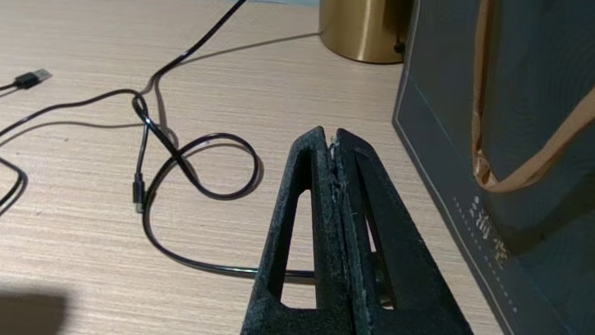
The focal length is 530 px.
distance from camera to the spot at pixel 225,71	547 millimetres
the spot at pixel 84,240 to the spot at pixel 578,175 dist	320 millimetres
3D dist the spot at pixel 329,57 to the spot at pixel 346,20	45 millimetres
